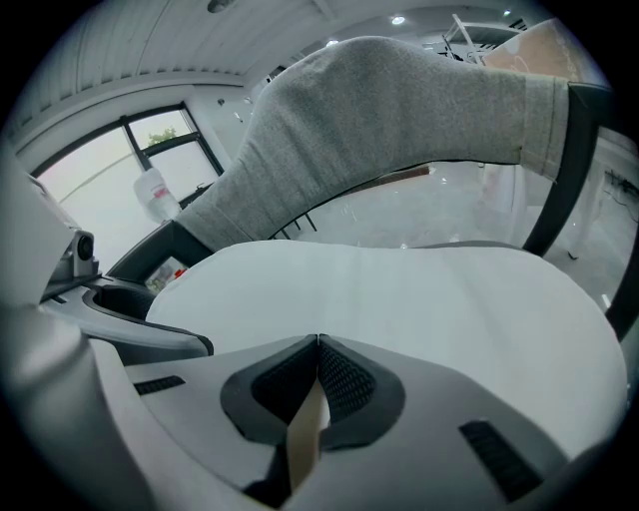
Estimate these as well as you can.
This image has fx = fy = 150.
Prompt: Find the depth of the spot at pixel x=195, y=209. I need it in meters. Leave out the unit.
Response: 0.16

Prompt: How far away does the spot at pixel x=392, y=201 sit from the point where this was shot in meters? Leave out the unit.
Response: 1.35

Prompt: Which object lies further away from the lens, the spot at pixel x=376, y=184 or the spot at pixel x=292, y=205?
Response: spot at pixel x=376, y=184

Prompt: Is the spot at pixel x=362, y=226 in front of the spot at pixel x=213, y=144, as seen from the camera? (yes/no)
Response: yes

